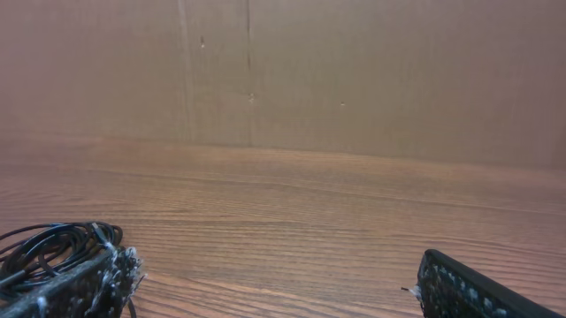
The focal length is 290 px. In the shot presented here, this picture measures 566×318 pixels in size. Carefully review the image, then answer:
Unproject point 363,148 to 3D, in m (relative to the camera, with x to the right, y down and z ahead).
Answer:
(0.181, -0.020, 0.624)

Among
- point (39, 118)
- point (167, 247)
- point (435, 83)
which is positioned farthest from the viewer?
point (39, 118)

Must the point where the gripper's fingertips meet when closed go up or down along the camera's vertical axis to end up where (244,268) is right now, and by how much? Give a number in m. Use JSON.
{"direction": "down", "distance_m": 0.095}

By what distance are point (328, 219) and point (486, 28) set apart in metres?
0.44

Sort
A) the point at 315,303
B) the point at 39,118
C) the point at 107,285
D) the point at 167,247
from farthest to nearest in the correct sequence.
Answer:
the point at 39,118 > the point at 167,247 > the point at 315,303 > the point at 107,285

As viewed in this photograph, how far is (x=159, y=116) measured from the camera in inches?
26.51

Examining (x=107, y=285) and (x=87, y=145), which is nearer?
(x=107, y=285)

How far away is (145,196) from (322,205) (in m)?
0.29

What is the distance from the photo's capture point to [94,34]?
619mm

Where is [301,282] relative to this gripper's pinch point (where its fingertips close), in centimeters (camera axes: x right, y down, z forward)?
(2.3, 10.4, 22.4)

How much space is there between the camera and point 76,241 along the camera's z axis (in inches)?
13.81

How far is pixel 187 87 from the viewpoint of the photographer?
634mm

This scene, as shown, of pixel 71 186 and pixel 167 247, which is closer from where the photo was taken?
pixel 167 247

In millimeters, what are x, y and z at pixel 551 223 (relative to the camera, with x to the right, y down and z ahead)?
(393, 96, 412)

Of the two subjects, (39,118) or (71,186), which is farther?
(39,118)

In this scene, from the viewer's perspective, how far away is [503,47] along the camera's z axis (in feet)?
1.65

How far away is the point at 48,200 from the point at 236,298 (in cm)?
37.6

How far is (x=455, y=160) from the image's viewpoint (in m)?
0.60

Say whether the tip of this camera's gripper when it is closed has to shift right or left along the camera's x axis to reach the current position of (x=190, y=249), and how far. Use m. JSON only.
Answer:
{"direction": "left", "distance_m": 0.114}

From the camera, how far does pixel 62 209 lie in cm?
43.8

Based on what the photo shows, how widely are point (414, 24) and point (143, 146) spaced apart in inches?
24.37

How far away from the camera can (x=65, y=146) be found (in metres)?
0.67

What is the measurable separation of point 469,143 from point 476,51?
0.590ft

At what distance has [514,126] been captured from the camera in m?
0.56

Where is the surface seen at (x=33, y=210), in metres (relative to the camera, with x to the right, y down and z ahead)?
(-0.379, 0.081, 0.435)

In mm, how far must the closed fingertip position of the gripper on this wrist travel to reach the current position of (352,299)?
245

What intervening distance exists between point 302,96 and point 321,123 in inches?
2.73
